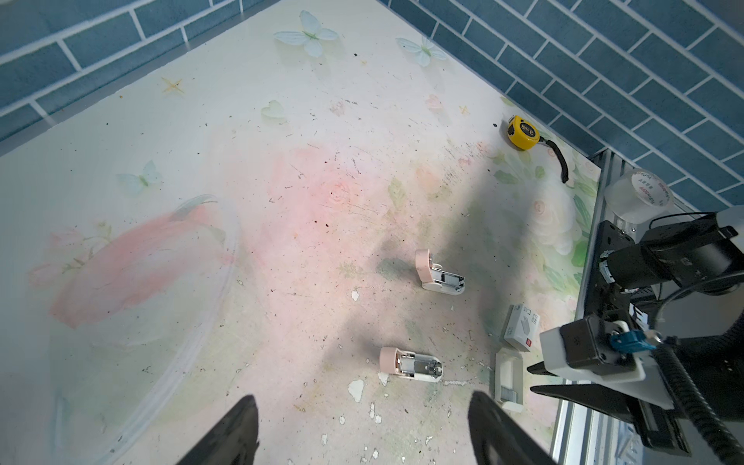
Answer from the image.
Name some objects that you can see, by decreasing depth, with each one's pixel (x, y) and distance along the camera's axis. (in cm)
yellow tape measure: [524, 135]; 48.6 cm
small white box: [520, 330]; 35.6 cm
small white box: [508, 370]; 33.9 cm
pink and white stapler: [432, 276]; 33.3 cm

